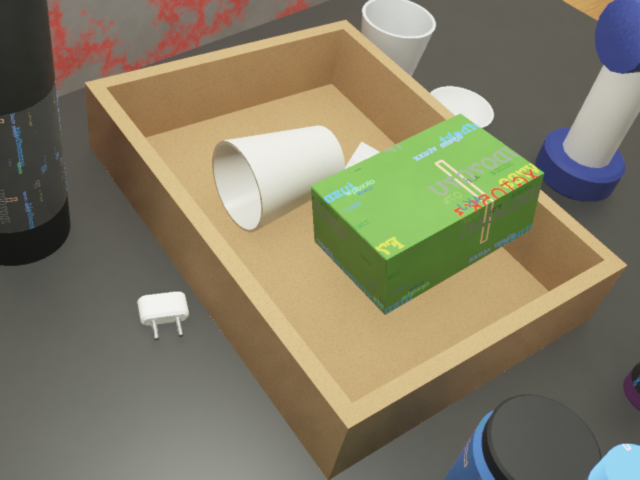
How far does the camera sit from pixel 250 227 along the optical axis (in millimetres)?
675

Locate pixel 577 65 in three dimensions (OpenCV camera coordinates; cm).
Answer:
(33.9, -23.0, 99.3)

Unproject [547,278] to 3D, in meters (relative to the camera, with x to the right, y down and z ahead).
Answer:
(0.210, 0.035, 0.695)

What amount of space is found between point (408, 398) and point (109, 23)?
30.70 inches

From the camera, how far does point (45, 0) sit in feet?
1.63

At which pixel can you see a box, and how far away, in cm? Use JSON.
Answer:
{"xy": [424, 210], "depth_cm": 57.8}

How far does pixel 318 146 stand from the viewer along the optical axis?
0.67 metres

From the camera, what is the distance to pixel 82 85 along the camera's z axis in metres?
1.11

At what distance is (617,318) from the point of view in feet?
2.28

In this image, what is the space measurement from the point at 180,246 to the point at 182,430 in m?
0.15

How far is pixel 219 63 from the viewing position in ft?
2.43

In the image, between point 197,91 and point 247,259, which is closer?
point 247,259

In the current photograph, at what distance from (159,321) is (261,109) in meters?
0.30

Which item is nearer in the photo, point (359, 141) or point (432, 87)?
point (359, 141)

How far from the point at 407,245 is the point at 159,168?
0.710ft

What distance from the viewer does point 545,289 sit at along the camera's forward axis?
70.0 centimetres

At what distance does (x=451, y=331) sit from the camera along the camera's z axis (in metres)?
0.65

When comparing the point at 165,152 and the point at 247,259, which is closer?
the point at 247,259
